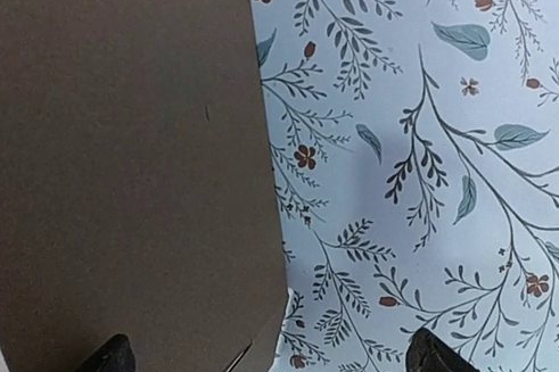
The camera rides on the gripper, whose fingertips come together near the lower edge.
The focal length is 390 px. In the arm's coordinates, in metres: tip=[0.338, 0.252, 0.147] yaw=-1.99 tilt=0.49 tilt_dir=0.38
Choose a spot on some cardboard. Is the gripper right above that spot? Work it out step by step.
Cardboard: pixel (116, 187)
Spot straight below the gripper: (352, 222)
Gap right in the image ≈ -0.051 m
Gap up in the image ≈ 0.042 m
Image right, in the arm's axes = (cos(yaw), sin(yaw)) = (cos(-1.99), sin(-1.99)) = (-0.407, -0.913)
Image up, in the arm's axes = (-sin(yaw), cos(yaw)) = (0.913, -0.407)
Move = gap right * image right + gap up * image up = -0.051 * (-0.407, -0.913) + 0.042 * (0.913, -0.407) = (0.059, 0.029) m
New position = tip + move = (0.338, 0.252) + (0.059, 0.029) = (0.397, 0.281) m
Length of the move = sqrt(0.059^2 + 0.029^2) = 0.066 m
Lined up (within 0.02 m)? 0.066 >= 0.02, so no
